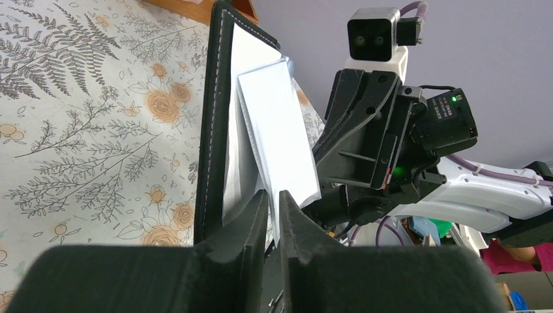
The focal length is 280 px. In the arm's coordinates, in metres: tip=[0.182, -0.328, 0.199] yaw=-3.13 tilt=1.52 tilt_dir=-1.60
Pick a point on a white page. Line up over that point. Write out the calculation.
White page: at (269, 100)
Where the gripper would land: (273, 194)
Offset right in the image: about -0.028 m
Offset up in the image: about 0.032 m
Image right, in the arm's axes = (cos(yaw), sin(yaw)) = (cos(-3.13), sin(-3.13)) = (-1.000, -0.012)
Image up, in the arm's axes = (-sin(yaw), cos(yaw)) = (0.012, -1.000)
Move = offset right * image right + offset up * image up = -0.028 * (-1.000, -0.012) + 0.032 * (0.012, -1.000) = (0.028, -0.032) m
Target = tip + move = (0.182, -0.328) + (0.028, -0.032) = (0.210, -0.360) m
Length of the move = sqrt(0.028^2 + (-0.032)^2) = 0.043 m
Already lined up (within 0.02 m)? 0.043 >= 0.02, so no
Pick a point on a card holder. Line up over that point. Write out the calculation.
Card holder: at (242, 47)
Where the gripper would land: (273, 194)
Offset right in the image: about -0.054 m
Offset up in the image: about 0.040 m
Image right, in the arm's axes = (cos(yaw), sin(yaw)) = (cos(-3.13), sin(-3.13)) = (-1.000, -0.012)
Image up, in the arm's axes = (-sin(yaw), cos(yaw)) = (0.012, -1.000)
Move = offset right * image right + offset up * image up = -0.054 * (-1.000, -0.012) + 0.040 * (0.012, -1.000) = (0.054, -0.039) m
Target = tip + move = (0.182, -0.328) + (0.054, -0.039) = (0.236, -0.367) m
Length of the move = sqrt(0.054^2 + (-0.039)^2) = 0.067 m
Already lined up (within 0.02 m)? 0.067 >= 0.02, so no
